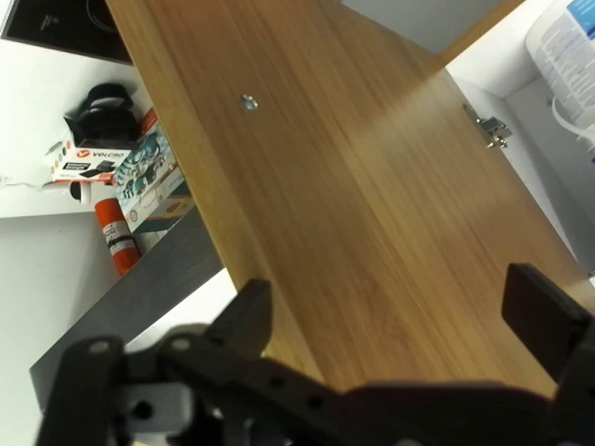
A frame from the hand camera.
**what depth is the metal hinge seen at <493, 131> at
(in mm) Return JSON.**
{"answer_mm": 508}

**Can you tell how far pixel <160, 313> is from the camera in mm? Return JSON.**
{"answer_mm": 523}

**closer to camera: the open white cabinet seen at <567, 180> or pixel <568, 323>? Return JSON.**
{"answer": "pixel <568, 323>"}

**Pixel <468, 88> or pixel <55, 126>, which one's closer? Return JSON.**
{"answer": "pixel <468, 88>"}

